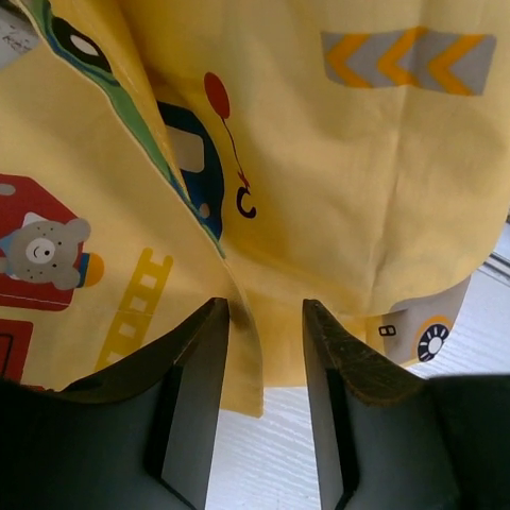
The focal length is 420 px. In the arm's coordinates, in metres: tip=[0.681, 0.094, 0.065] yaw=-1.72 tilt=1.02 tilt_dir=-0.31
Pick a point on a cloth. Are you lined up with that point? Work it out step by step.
Cloth: pixel (266, 154)
Where the gripper would land, going straight down: (253, 306)
Gap right in the picture ≈ -0.006 m (measured in the arm's xy plane; from this camera angle, the point appears right of the landing spot)
Gap up in the picture ≈ 0.045 m
Picture right, in the arm's axes = (cos(yaw), sin(yaw)) = (cos(-1.72), sin(-1.72)) = (-0.149, -0.989)
Picture up, in the arm's axes = (-sin(yaw), cos(yaw)) = (0.989, -0.149)
Move = gap right * picture right + gap up * picture up = -0.006 * (-0.149, -0.989) + 0.045 * (0.989, -0.149) = (0.045, -0.001) m
Goal = tip + move = (0.681, 0.094) + (0.045, -0.001) = (0.726, 0.093) m
Distance to move = sqrt(0.045^2 + (-0.001)^2) = 0.045 m
Lined up (within 0.02 m)? 0.045 >= 0.02, so no
